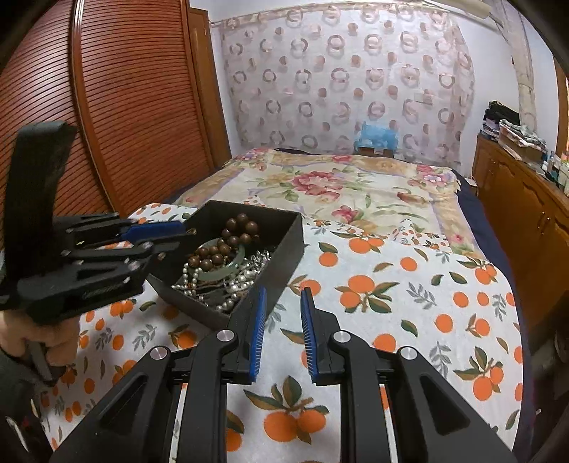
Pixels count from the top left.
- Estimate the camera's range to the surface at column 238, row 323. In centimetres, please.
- 9 centimetres
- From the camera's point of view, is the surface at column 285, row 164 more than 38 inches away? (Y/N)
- Y
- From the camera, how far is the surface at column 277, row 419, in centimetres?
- 12 centimetres
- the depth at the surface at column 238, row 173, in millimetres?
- 1154 millimetres
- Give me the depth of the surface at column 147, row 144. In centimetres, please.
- 83 centimetres
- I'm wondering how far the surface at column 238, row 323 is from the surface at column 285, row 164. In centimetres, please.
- 128 centimetres
